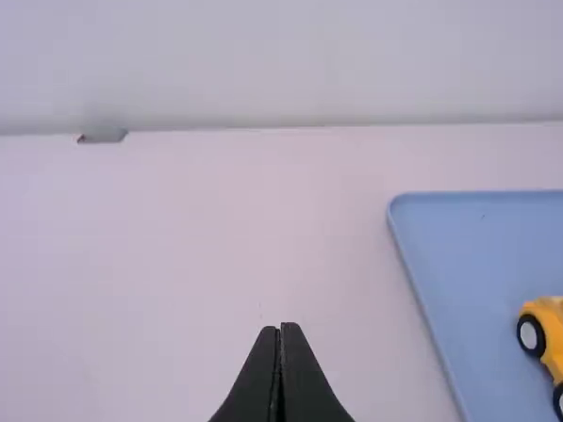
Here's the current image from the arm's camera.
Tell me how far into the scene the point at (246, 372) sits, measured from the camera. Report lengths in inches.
2.7 in.
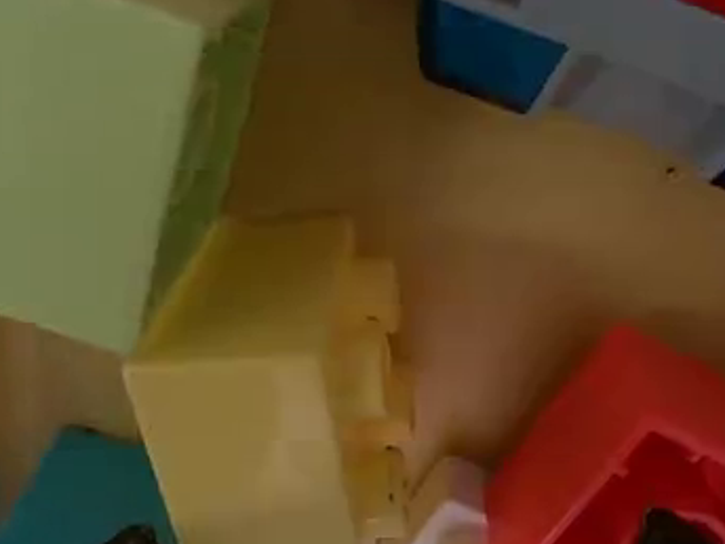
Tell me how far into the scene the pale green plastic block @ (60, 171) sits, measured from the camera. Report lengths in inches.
2.8 in.
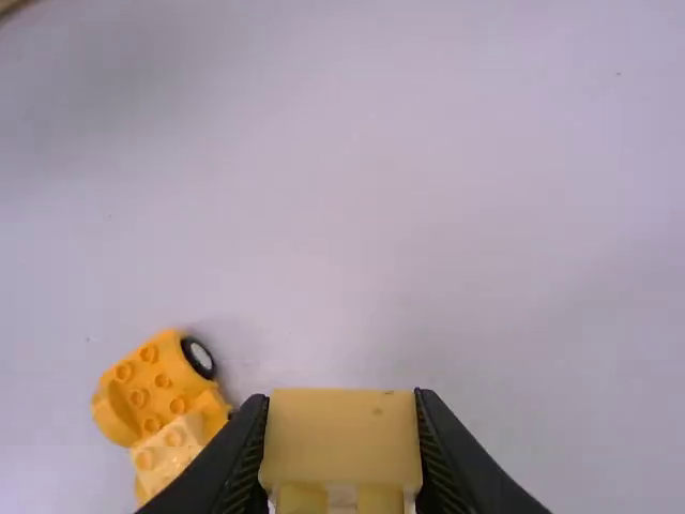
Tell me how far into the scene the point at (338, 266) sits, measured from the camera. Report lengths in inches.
9.5 in.
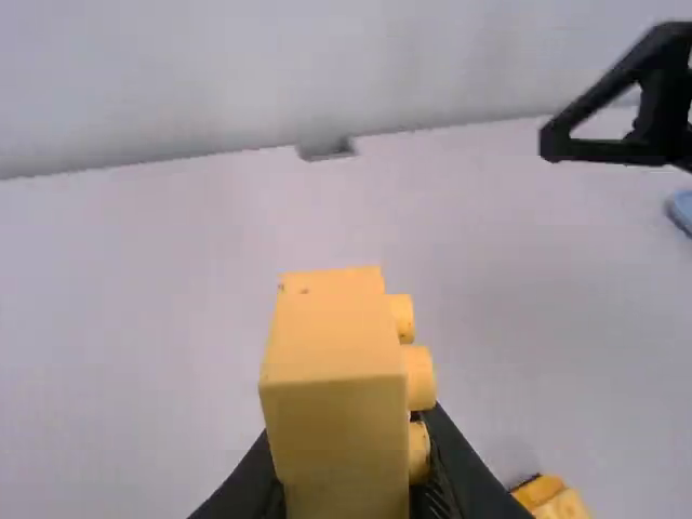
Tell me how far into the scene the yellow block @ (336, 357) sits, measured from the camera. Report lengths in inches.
2.2 in.
